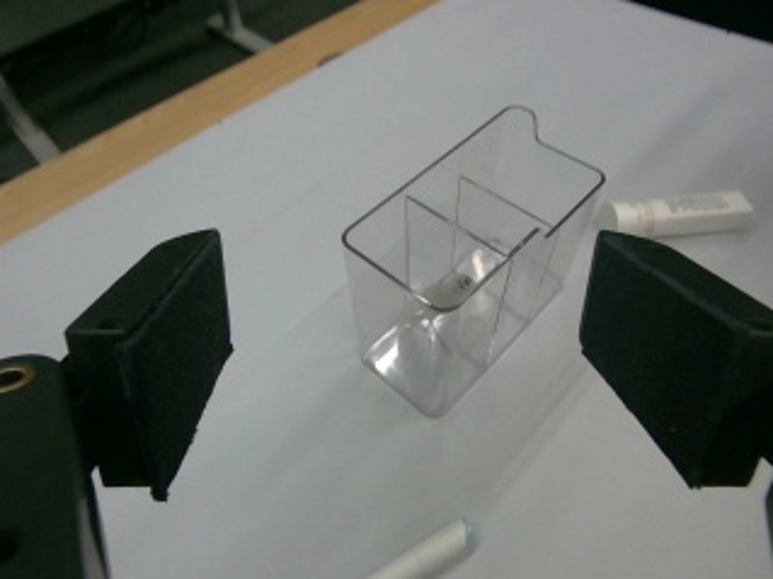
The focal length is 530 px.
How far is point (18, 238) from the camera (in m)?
0.39
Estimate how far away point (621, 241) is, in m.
0.10
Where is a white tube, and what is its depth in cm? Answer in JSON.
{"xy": [713, 211], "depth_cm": 32.8}
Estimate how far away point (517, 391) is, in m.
0.29
